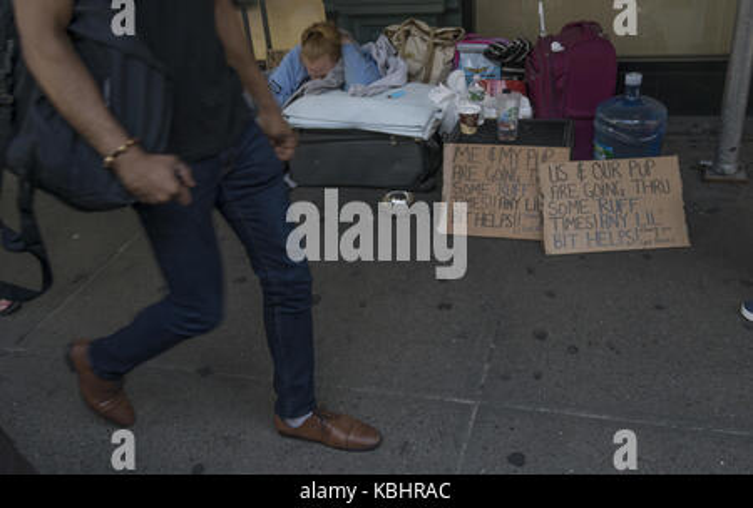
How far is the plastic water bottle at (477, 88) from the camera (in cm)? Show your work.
Endpoints: (477, 73), (477, 104)
Real size: about 16.8 cm
Size in the image = 104 - 73 = 31 px
Focal length: about 700 px
Distance from the camera = focal length * real size / size in the image = 700 * 16.8 / 31 = 379.4 cm
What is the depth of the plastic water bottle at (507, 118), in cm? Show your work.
Endpoints: (509, 89), (506, 142)
Real size: about 27.5 cm
Size in the image = sqrt((509 - 506)^2 + (142 - 89)^2) = 53 px
Distance from the camera = focal length * real size / size in the image = 700 * 27.5 / 53 = 363.2 cm
